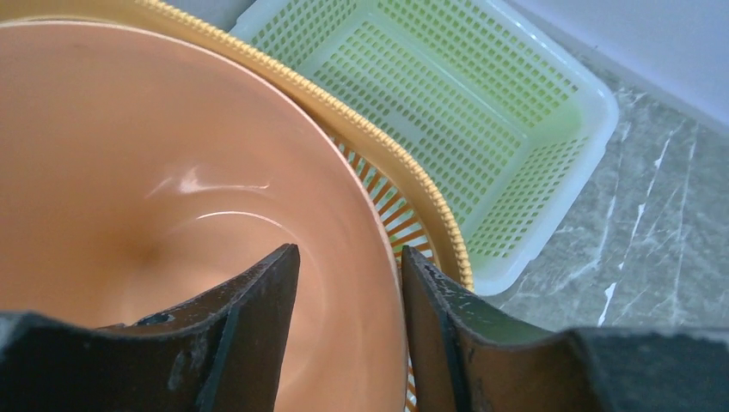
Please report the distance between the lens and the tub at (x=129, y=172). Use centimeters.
about 19 cm
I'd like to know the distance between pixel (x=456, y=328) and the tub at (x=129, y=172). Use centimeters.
about 18 cm
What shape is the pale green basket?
Rectangular with rounded corners
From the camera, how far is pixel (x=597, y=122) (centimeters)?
about 38 cm
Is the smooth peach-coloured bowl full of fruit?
No, it looks empty
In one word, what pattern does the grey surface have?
Marbled
